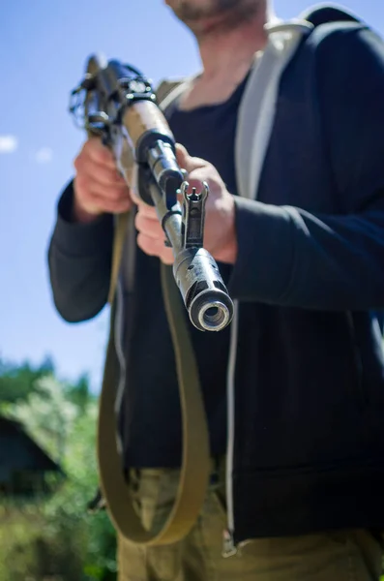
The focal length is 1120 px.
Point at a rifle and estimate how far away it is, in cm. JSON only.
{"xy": [155, 179], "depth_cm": 148.2}
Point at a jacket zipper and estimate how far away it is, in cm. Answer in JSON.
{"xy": [230, 440], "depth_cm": 160.3}
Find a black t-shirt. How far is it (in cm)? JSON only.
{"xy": [211, 348], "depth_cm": 173.9}
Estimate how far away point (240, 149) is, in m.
1.70
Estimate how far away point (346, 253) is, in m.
1.57
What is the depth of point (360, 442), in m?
1.58
